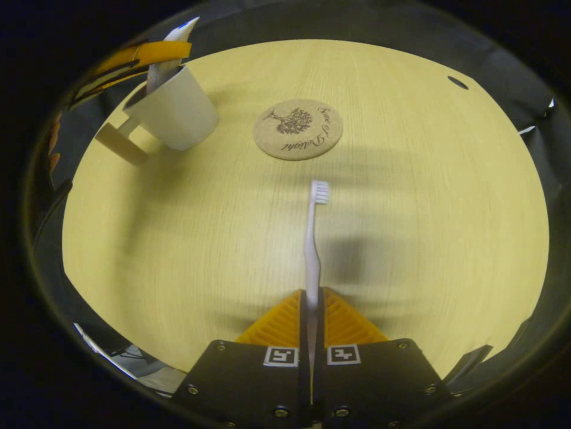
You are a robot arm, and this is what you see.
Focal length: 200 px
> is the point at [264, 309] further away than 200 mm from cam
nope
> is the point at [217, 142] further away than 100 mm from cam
yep
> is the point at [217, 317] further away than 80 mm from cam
yep
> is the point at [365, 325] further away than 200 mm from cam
nope
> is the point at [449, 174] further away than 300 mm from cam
nope
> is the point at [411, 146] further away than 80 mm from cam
yep
